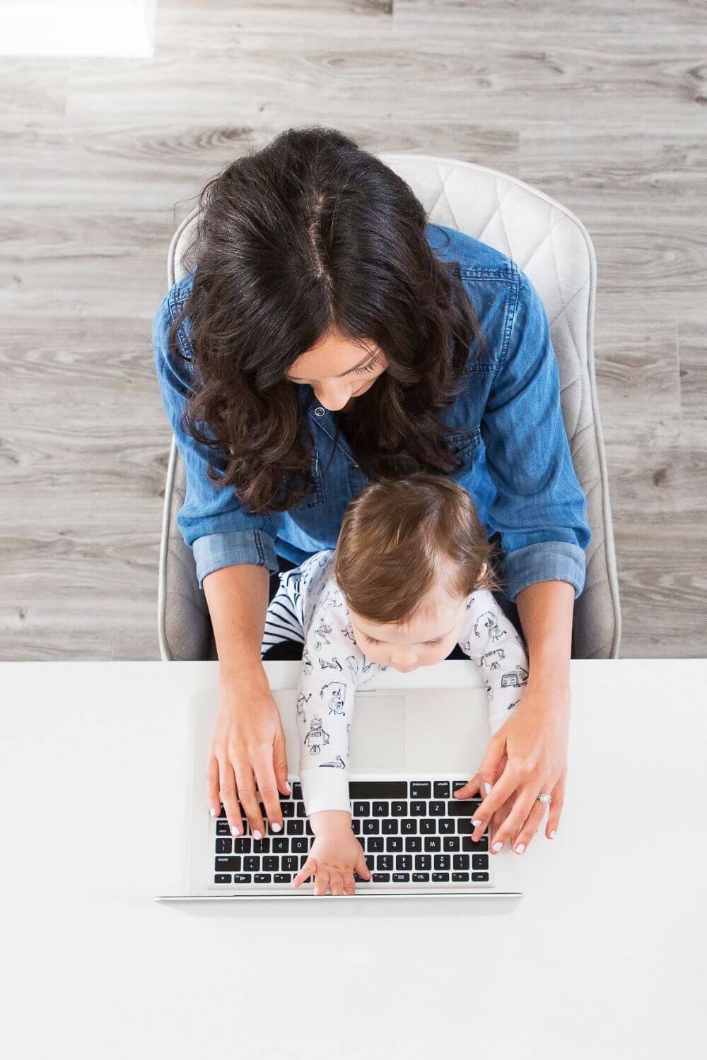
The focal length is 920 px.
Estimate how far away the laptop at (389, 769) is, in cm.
91.7
